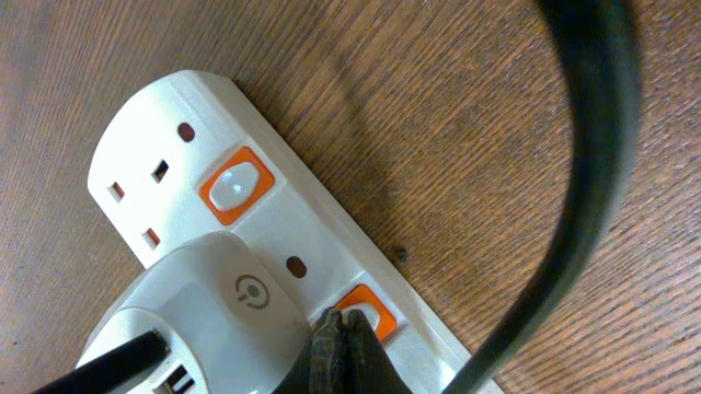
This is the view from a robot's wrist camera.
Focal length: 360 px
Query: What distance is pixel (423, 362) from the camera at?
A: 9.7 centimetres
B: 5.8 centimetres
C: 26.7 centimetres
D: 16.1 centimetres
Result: A: 9.7 centimetres
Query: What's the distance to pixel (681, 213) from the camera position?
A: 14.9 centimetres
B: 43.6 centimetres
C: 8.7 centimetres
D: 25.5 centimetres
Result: C: 8.7 centimetres
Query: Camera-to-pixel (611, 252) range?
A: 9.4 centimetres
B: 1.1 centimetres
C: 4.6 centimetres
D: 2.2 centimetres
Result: A: 9.4 centimetres
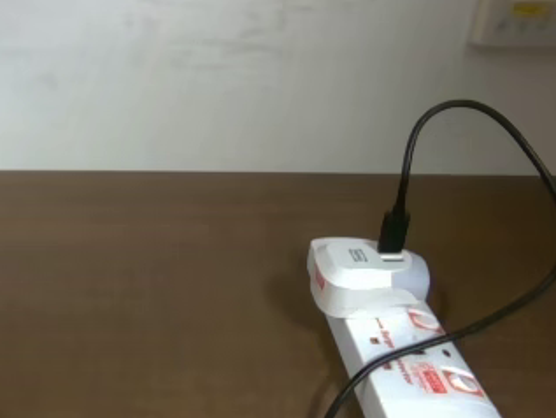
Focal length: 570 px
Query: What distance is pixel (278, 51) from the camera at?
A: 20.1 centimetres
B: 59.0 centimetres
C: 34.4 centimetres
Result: B: 59.0 centimetres
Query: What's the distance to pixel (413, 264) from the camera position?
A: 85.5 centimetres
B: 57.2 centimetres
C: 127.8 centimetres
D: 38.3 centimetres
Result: D: 38.3 centimetres
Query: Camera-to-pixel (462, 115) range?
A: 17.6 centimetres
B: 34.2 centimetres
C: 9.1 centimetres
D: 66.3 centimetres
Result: D: 66.3 centimetres
